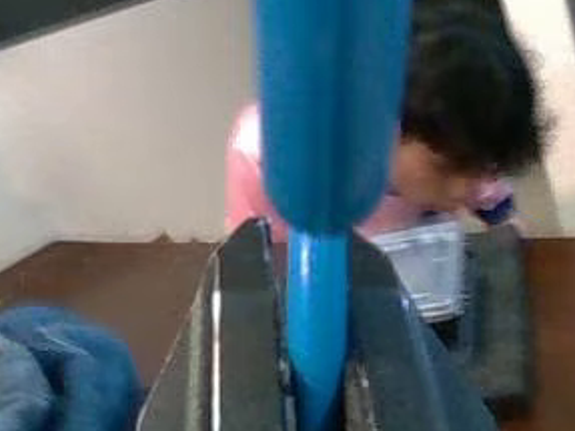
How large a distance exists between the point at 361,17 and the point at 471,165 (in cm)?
83.1

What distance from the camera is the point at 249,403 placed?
2.91 inches

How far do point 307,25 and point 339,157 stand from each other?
1.1 cm

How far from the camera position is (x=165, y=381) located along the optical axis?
7.9 cm

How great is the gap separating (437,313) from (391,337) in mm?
531

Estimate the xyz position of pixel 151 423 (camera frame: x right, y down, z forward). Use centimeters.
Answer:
(-1.2, 1.9, 7.5)

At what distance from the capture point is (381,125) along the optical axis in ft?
0.230

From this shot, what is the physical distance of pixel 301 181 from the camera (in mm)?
70

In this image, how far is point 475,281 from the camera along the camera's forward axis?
24.81 inches

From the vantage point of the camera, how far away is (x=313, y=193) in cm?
7.0

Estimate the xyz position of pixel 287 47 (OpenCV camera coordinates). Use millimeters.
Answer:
(0, -14, 68)

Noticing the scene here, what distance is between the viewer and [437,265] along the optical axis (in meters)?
0.667

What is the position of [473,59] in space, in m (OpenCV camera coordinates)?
(0.190, -0.162, 0.838)

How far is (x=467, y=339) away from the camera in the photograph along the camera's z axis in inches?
22.27

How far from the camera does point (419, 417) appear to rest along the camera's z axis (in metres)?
0.074
